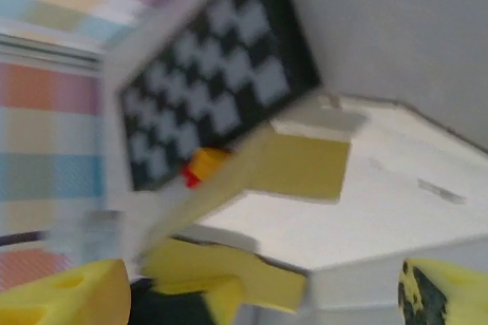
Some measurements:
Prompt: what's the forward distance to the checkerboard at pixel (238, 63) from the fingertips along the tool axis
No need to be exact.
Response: ~40 cm

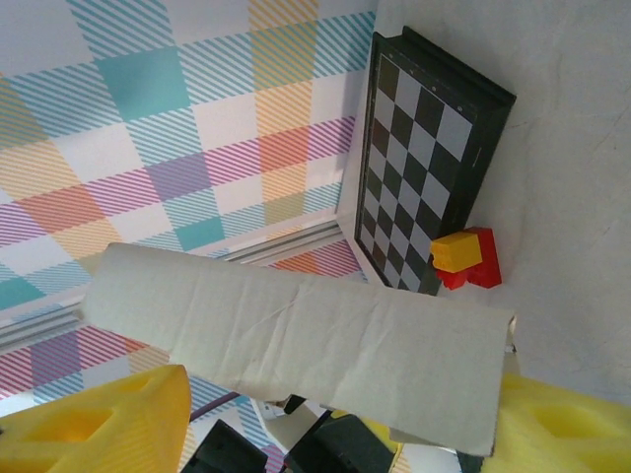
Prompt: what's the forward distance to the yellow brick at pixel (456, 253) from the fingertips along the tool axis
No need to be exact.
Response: ~29 cm

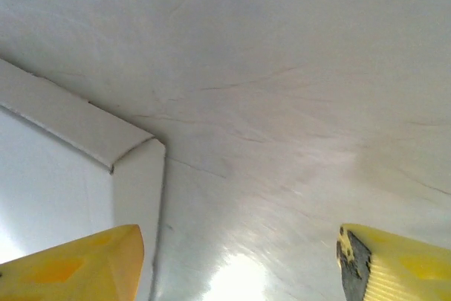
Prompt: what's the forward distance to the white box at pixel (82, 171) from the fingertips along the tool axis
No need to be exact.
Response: ~4 cm

